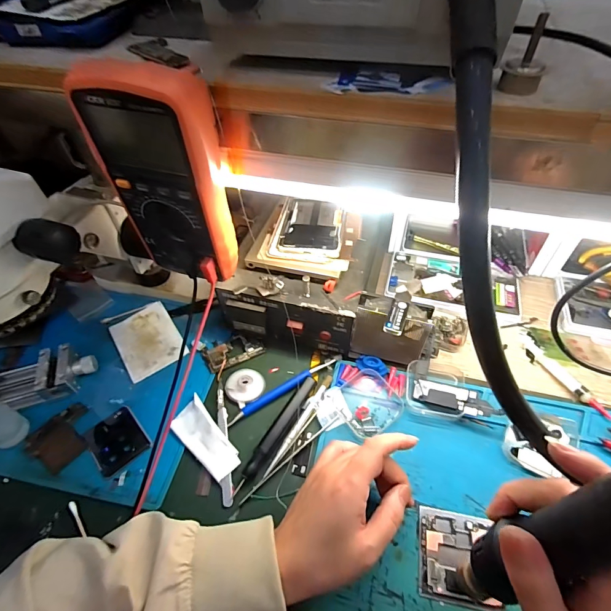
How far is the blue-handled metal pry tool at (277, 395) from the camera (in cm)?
42.2
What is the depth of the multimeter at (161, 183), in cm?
29.4
